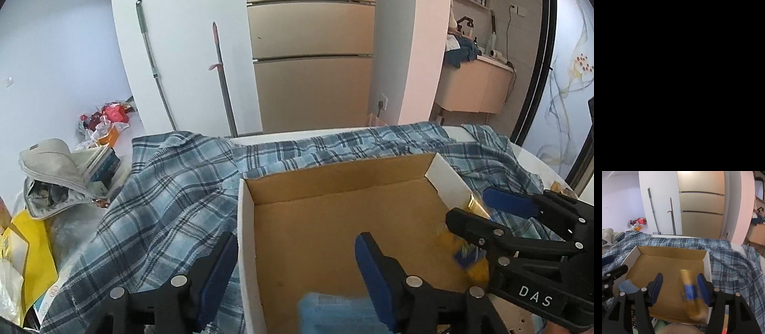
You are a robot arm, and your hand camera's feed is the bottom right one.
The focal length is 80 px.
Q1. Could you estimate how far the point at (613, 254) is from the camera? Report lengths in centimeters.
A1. 22.3 centimeters

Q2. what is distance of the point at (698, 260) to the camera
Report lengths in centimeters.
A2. 23.5 centimeters

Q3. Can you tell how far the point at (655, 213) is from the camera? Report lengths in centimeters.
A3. 140.0 centimeters

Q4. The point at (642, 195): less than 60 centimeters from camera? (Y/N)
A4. N

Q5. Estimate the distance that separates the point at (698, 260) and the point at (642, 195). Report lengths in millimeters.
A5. 1758 millimeters

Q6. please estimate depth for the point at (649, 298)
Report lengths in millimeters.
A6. 63 millimeters

